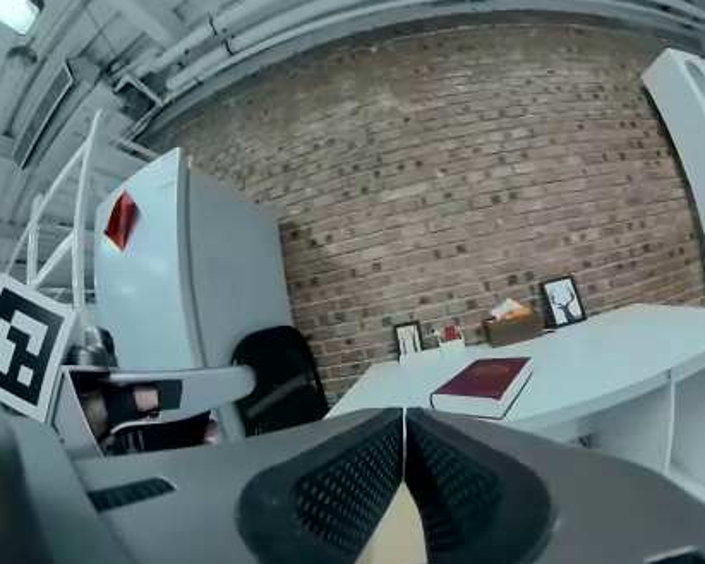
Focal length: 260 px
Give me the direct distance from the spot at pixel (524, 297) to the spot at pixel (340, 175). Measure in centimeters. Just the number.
95.2
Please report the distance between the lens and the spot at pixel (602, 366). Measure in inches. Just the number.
15.3
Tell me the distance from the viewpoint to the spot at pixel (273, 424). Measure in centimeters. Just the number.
72.0
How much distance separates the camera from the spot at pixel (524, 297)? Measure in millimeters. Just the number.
873
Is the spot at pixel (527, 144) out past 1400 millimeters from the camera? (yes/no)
No.
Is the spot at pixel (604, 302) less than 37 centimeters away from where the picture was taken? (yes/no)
No.
